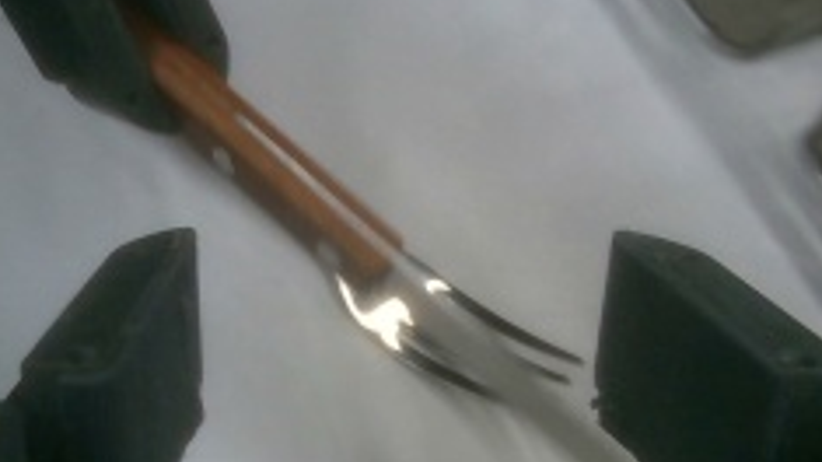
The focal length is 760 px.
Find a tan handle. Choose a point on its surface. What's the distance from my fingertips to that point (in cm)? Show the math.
Where the fingertips would meet: at (390, 289), depth ≈ 11.2 cm
Tan handle: at (243, 141), depth ≈ 14.6 cm
Forward = object depth - fingertip depth = 14.6 - 11.2 = 3.4 cm
Right of the fingertips ≈ -2.6 cm
Down from the fingertips ≈ -2.6 cm
Straight-line distance = sqrt(forward^2 + right^2 + down^2) = sqrt(3.4^2 + (-2.6)^2 + (-2.6)^2) = 5.0 cm
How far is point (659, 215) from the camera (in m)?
0.202
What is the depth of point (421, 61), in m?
0.229
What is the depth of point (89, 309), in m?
0.079
